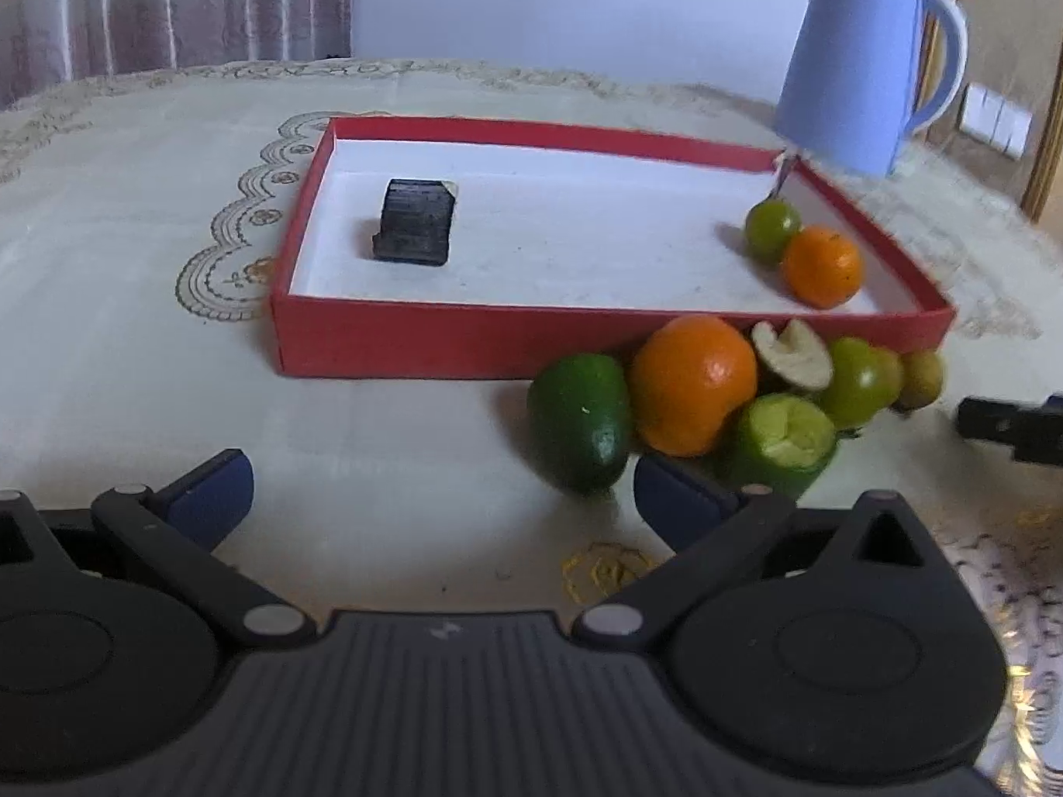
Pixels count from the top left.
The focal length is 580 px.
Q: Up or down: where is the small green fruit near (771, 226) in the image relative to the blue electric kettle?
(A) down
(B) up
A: A
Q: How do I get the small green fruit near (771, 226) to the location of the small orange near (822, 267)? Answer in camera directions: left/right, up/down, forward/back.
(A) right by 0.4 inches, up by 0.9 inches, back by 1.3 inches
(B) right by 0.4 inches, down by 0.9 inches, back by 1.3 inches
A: B
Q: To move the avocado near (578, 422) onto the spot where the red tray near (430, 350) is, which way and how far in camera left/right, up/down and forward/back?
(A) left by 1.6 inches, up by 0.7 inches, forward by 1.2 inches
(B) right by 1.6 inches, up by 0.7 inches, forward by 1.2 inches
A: A
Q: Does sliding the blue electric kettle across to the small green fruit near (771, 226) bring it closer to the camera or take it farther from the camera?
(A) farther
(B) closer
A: B
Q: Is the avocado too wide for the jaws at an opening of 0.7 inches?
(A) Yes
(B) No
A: A
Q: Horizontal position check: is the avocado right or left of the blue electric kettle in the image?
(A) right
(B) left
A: B
